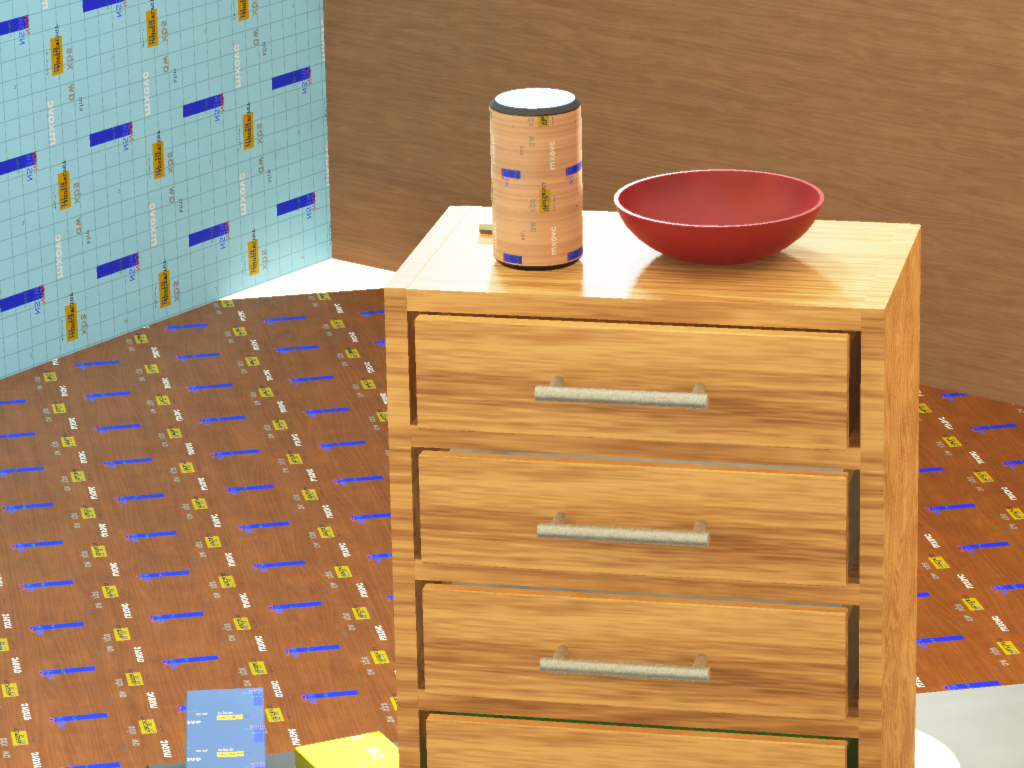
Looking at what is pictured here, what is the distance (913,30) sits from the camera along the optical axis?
726.8cm

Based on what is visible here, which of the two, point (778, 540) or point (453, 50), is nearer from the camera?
point (778, 540)

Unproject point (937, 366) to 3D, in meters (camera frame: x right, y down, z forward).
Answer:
(0.745, -0.031, 7.422)

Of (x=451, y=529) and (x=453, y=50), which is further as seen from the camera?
(x=453, y=50)

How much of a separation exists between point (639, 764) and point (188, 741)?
0.496 metres

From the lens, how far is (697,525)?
302.5 cm

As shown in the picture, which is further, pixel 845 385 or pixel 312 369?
pixel 312 369

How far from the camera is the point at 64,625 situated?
643.9cm

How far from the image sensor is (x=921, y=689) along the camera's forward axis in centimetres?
613.2

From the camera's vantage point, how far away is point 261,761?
3410 mm

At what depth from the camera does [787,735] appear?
3.298 meters

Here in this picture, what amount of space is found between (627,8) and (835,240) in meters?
4.544

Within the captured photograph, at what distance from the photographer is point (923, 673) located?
618.9cm

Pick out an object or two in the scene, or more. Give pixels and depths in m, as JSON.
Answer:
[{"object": "bowl", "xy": [719, 214], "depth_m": 3.161}]

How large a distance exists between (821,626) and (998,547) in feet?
12.057

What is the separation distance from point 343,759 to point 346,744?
31 mm

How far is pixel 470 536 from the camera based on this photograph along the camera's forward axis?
3079 mm

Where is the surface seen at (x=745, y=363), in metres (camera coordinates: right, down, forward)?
(0.165, -0.014, 2.993)
